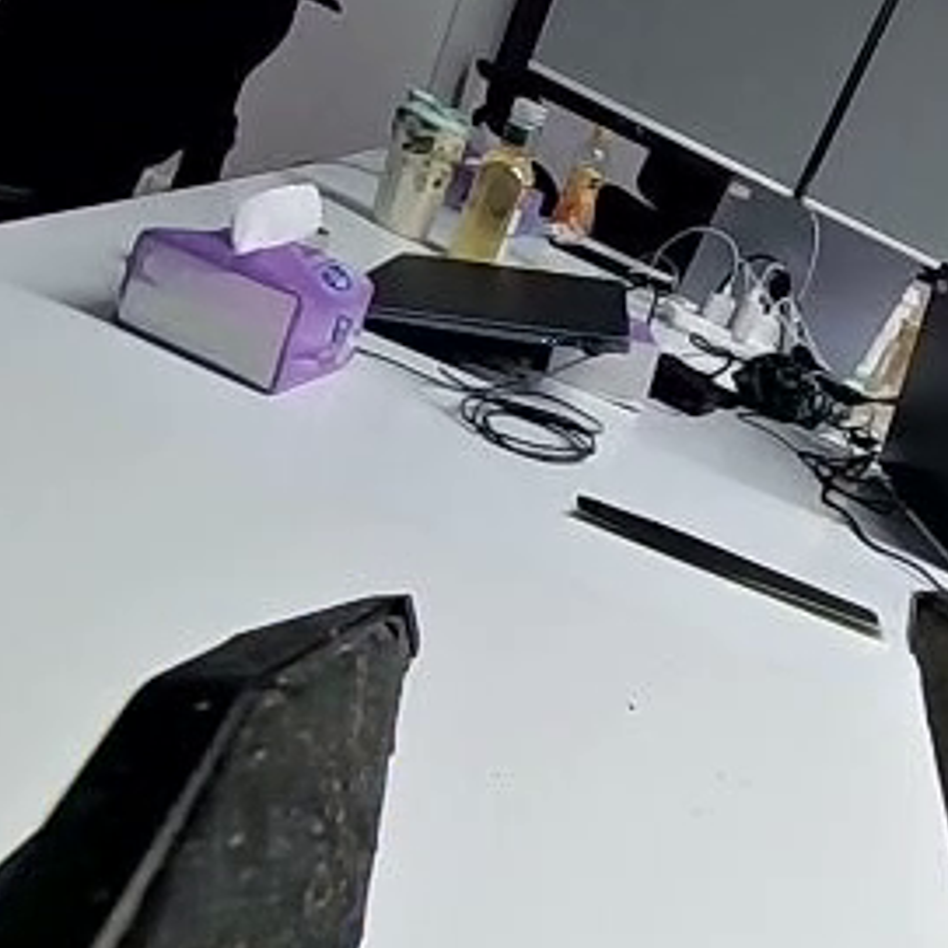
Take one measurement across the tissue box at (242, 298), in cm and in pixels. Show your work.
Real span ~ 6.4 cm
Opposite edges: (218, 365), (261, 250)
Span in pixels = sqrt((261 - 218)**2 + (365 - 250)**2) = 123 px
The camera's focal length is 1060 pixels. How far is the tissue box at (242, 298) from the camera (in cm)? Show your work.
Depth = focal length * real span / span in pixels = 1060 * 6.4 / 123 = 55.2 cm
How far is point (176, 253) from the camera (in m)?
0.548
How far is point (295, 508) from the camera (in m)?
0.466
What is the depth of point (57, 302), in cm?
55.6
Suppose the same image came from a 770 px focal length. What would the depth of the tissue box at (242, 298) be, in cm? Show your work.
Depth = focal length * real span / span in pixels = 770 * 6.4 / 123 = 40.1 cm
